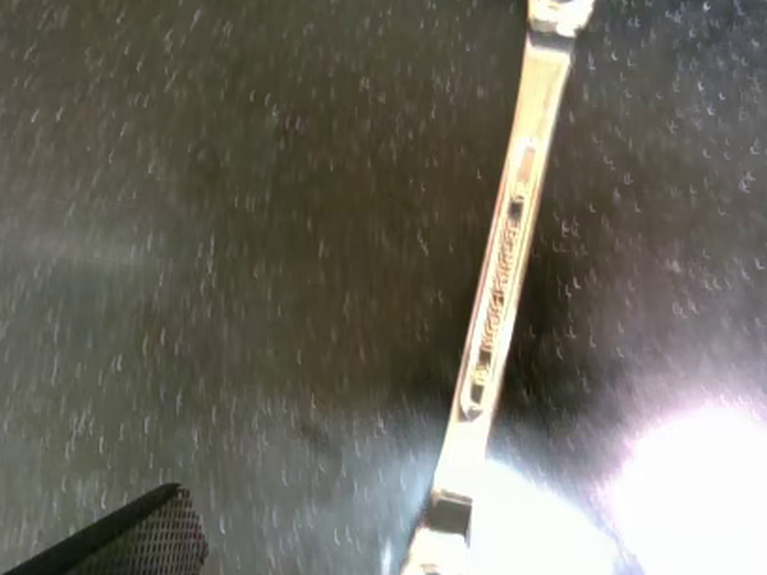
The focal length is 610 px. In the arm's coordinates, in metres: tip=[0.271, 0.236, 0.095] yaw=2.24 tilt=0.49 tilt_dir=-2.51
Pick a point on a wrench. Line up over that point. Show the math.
Wrench: at (504, 279)
Spot straight below the gripper: (491, 421)
Gap right in the picture ≈ 0.004 m
Gap up in the picture ≈ 0.043 m
Picture right, in the arm's axes = (cos(yaw), sin(yaw)) = (cos(2.24), sin(2.24)) = (-0.620, 0.784)
Picture up, in the arm's axes = (-sin(yaw), cos(yaw)) = (-0.784, -0.620)
Move = gap right × picture right + gap up × picture up = 0.004 × (-0.620, 0.784) + 0.043 × (-0.784, -0.620) = (-0.036, -0.024) m
New position = tip + move = (0.271, 0.236) + (-0.036, -0.024) = (0.235, 0.212) m
Length of the move = √((-0.036)² + (-0.024)²) = 0.043 m
Already lined up (within 0.02 m)? 0.043 ≥ 0.02, so no
